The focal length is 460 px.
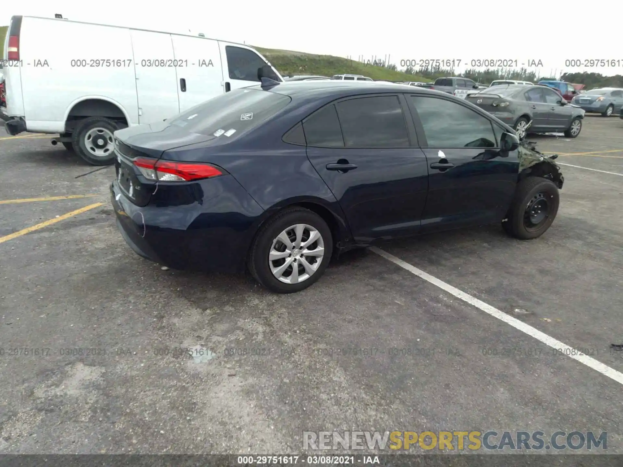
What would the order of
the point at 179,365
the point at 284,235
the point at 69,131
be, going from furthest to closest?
the point at 69,131
the point at 284,235
the point at 179,365

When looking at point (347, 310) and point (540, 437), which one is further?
point (347, 310)

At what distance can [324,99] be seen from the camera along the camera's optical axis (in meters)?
3.66

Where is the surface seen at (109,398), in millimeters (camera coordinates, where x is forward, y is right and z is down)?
(2492, -1103, 903)

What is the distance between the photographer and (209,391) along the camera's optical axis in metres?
2.57

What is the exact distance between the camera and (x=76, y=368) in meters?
2.71

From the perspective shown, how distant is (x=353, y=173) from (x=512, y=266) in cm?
196

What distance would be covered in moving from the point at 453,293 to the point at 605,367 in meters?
1.17

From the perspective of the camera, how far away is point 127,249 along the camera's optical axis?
4.34 metres

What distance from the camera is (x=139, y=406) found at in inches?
96.0

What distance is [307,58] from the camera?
78250 millimetres

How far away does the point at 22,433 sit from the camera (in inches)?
87.8

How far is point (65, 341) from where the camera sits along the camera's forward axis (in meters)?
2.93

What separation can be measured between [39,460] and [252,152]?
7.14 feet

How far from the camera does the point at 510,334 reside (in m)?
3.26

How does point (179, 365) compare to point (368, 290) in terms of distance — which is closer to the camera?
point (179, 365)

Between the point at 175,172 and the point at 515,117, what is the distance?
11.5 metres

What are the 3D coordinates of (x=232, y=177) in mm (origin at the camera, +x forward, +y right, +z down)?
(3180, -549, -393)

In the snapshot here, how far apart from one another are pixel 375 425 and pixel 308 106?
7.74ft

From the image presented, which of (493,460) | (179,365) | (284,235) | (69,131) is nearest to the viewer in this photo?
(493,460)

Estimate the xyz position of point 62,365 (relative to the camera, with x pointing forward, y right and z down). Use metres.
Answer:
(2.72, -1.49, 0.79)

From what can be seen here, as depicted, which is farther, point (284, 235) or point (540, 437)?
point (284, 235)

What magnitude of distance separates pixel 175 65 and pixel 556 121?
1130 centimetres
